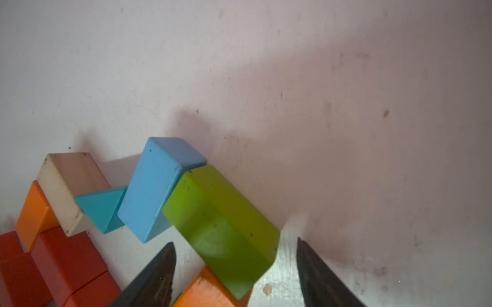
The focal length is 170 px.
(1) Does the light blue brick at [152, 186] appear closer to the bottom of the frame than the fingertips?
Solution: Nope.
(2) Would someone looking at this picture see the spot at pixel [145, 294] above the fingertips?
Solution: Nope.
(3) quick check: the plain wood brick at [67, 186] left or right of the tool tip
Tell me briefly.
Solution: Easy: left.
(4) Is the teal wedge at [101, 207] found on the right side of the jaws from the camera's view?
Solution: Nope
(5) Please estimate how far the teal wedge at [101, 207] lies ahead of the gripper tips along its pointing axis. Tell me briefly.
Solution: Estimated 1 in.
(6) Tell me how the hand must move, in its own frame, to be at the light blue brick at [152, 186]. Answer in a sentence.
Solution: Move the gripper 2 in left, 1 in up and 1 in forward.
